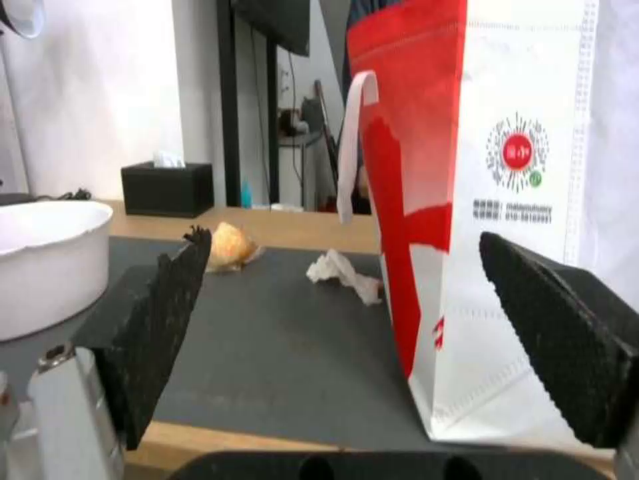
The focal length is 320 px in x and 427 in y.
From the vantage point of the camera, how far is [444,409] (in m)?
0.286

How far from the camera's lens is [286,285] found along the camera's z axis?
0.537 m

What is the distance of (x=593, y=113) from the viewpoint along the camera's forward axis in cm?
24.1

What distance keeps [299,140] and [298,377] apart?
184.5 cm

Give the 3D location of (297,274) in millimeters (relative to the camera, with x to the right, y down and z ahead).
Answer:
(-40, 50, 571)

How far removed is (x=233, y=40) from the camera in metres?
0.992

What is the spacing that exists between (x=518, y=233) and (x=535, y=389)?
0.336 feet

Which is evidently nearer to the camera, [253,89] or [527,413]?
[527,413]

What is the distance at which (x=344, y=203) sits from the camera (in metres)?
0.367

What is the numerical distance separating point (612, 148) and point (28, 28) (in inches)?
44.29

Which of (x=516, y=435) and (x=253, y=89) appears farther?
(x=253, y=89)

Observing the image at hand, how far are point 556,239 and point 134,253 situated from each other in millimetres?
684

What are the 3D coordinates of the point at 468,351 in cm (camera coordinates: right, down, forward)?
(12.6, 7.3, 27.4)

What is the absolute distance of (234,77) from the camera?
102.1 cm

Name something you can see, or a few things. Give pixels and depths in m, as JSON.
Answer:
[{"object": "beige wrapped ball", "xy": [229, 247], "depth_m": 0.566}, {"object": "white bowl", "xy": [47, 257], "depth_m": 0.395}, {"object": "takeout bag", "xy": [479, 221], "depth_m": 0.258}, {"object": "crumpled white tissue", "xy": [342, 273], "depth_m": 0.523}]

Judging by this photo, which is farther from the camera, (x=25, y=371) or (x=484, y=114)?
(x=25, y=371)

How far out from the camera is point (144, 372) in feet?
0.260

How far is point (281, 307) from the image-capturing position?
1.575ft
